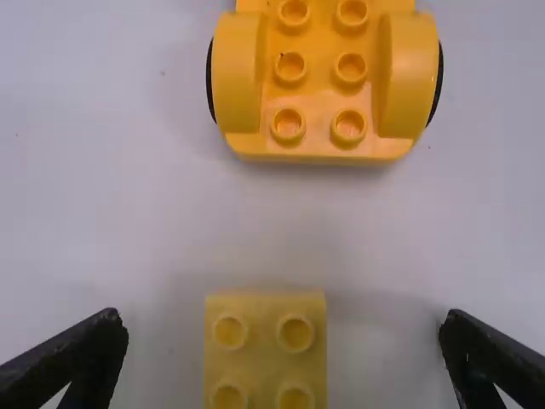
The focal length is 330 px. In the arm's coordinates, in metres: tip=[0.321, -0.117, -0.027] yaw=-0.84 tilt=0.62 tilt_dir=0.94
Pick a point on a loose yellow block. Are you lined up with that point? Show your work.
Loose yellow block: at (266, 358)
Spot straight below the gripper: (281, 328)
Offset right in the image ≈ -0.003 m
Offset up in the image ≈ -0.006 m
Image right, in the arm's axes = (cos(yaw), sin(yaw)) = (cos(-0.84), sin(-0.84)) = (0.667, -0.745)
Image up, in the arm's axes = (-sin(yaw), cos(yaw)) = (0.745, 0.667)
Move = offset right × image right + offset up × image up = -0.003 × (0.667, -0.745) + (-0.006) × (0.745, 0.667) = (-0.006, -0.002) m
Goal = tip + move = (0.321, -0.117) + (-0.006, -0.002) = (0.315, -0.119) m
Length of the move = √((-0.006)² + (-0.002)²) = 0.006 m
Lined up (within 0.02 m)? 0.006 < 0.02, so yes
